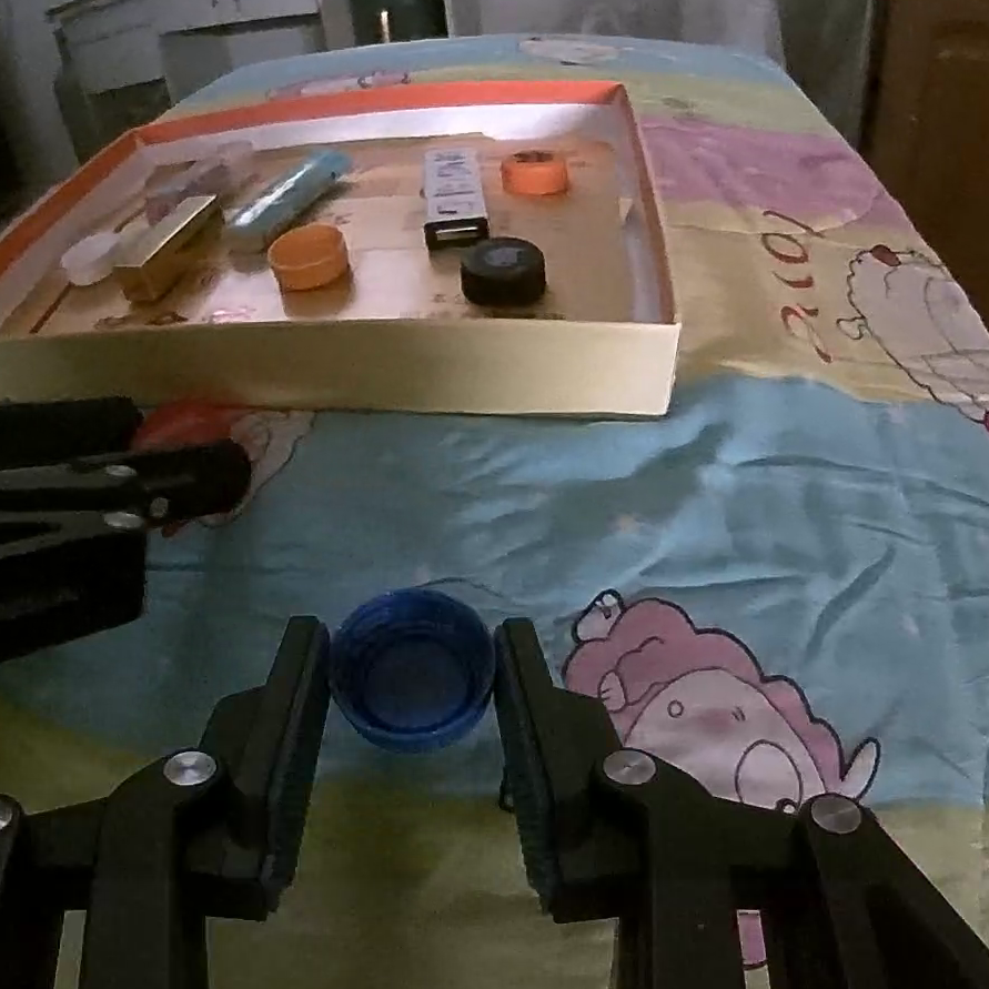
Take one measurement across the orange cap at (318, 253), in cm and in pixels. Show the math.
True span ≈ 3.0 cm
Endpoints: (271, 268), (346, 246)
Apparent span = sqrt((346 - 271)^2 + (268 - 246)^2) = 78 px
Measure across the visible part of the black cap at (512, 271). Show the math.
True span ≈ 2.9 cm
Endpoints: (461, 271), (544, 271)
Apparent span = 544 - 461 = 83 px
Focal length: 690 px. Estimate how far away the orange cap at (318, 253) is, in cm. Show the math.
Distance = focal length * true span / apparent span = 690 * 3.0 / 78 = 26.5 cm
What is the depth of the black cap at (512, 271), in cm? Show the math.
Distance = focal length * true span / apparent span = 690 * 2.9 / 83 = 24.1 cm
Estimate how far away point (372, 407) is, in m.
0.204
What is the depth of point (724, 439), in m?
0.177
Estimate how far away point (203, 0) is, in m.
1.461
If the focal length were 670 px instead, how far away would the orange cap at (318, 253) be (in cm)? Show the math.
Distance = focal length * true span / apparent span = 670 * 3.0 / 78 = 25.8 cm
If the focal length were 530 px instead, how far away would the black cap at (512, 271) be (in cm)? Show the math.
Distance = focal length * true span / apparent span = 530 * 2.9 / 83 = 18.5 cm
